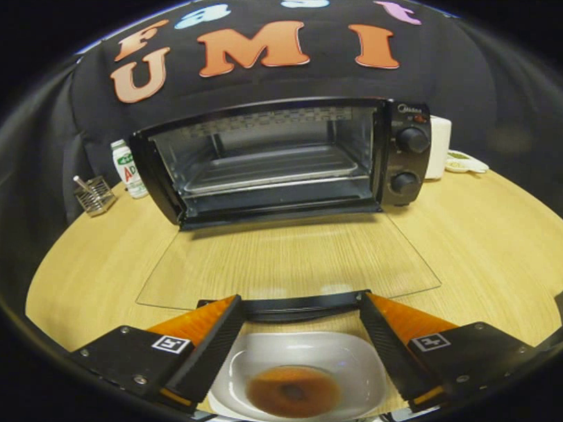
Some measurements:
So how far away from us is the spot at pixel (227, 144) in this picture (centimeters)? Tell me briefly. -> Somewhere near 43.6 centimeters.
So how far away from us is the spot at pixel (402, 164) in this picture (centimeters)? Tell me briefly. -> Somewhere near 24.2 centimeters.
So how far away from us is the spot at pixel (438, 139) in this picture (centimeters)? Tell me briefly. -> Somewhere near 32.3 centimeters.
